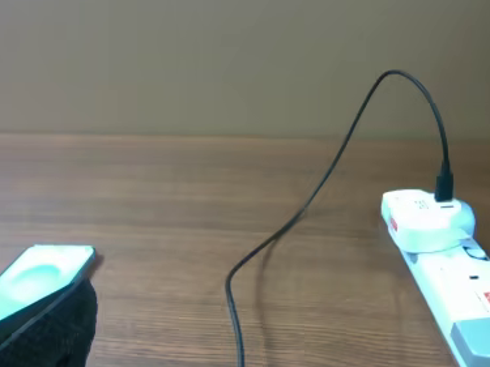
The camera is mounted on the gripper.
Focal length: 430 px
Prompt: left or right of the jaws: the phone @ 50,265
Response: Left

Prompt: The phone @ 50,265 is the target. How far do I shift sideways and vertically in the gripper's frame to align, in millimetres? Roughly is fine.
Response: 222 mm to the left, then 177 mm down

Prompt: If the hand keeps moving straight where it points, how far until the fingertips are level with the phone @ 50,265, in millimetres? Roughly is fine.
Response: 221 mm

